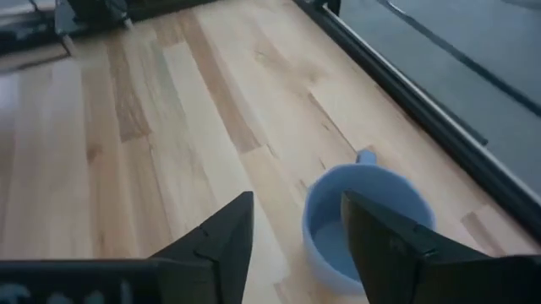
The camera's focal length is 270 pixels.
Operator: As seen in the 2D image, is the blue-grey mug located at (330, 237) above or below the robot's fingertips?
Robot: below
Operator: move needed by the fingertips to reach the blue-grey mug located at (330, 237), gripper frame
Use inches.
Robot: right by 1.9 inches / down by 4.7 inches / forward by 5.1 inches
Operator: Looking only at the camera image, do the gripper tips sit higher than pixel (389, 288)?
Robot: yes
